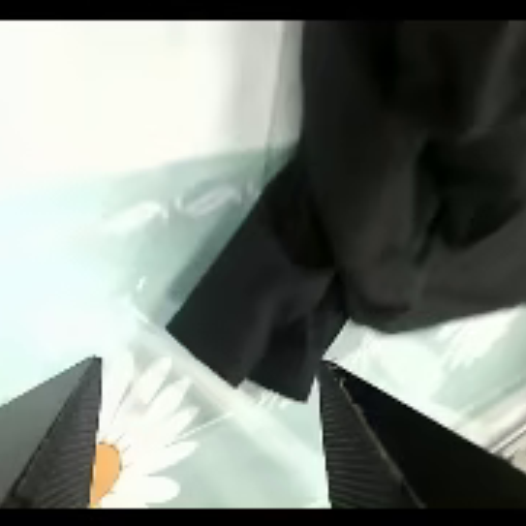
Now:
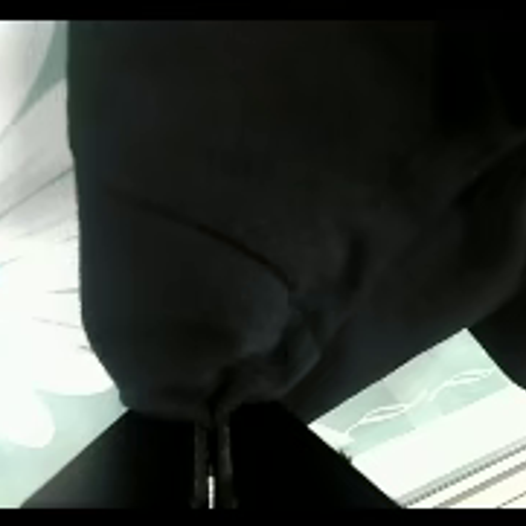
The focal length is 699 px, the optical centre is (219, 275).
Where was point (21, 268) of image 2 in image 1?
[142, 472]
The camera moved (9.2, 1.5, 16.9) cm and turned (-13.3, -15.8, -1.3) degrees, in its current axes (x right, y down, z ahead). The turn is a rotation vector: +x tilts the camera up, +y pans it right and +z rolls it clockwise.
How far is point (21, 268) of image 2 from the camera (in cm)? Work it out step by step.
Same point in image 1: (142, 472)
Lens distortion: small
Without the rotation = (142, 472) rotated by (13.3, 15.8, 1.3) degrees = (334, 305)
Shift in x = 334 - 21 = 313 px
Pixels from centre = 334 - 219 = 115 px
Depth = (focal length × move right - pixels from centre × move ahead) / shift = (699 × 9.2 - 115 × 16.9) / 313 = (6430.8 - 1943.5) / 313 = 4487.3 / 313 = 14.3 cm
